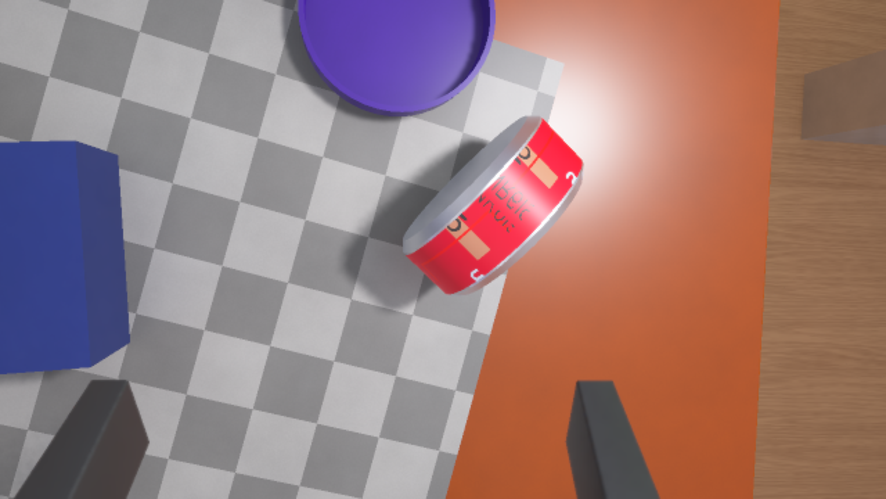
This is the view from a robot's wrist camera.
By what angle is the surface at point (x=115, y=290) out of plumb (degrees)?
0

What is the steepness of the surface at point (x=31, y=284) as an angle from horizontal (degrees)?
0

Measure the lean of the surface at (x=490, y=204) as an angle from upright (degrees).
79

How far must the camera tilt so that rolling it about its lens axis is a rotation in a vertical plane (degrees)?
80

